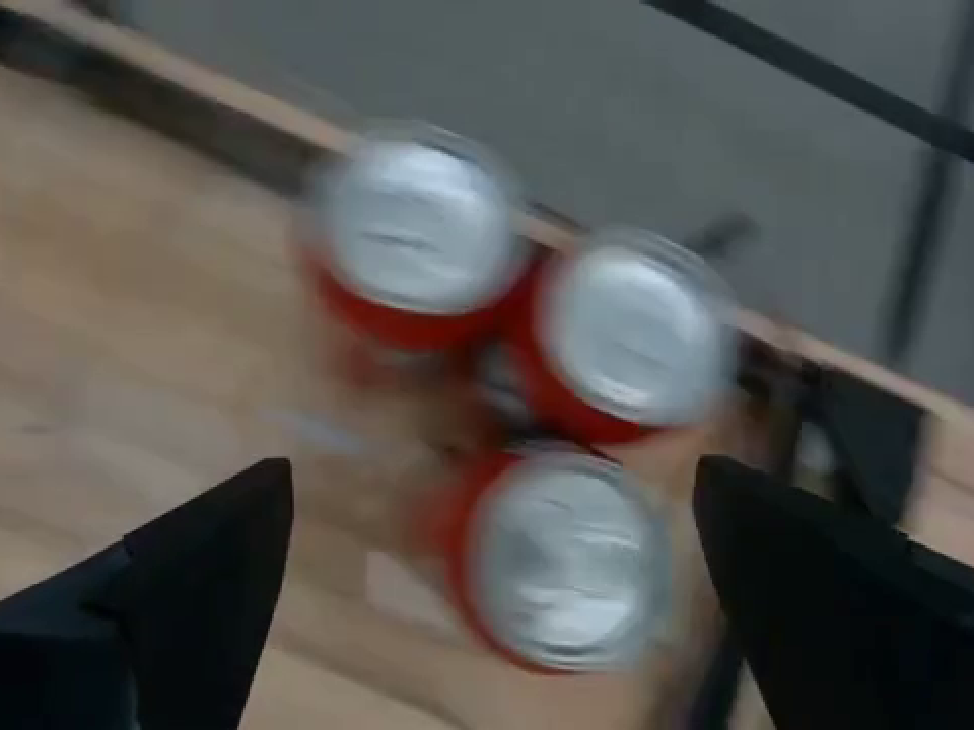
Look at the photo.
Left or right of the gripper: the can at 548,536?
right
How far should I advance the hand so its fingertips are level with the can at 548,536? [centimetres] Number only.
5.1
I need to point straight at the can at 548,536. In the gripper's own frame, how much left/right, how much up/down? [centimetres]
right: 2.3 and down: 4.7
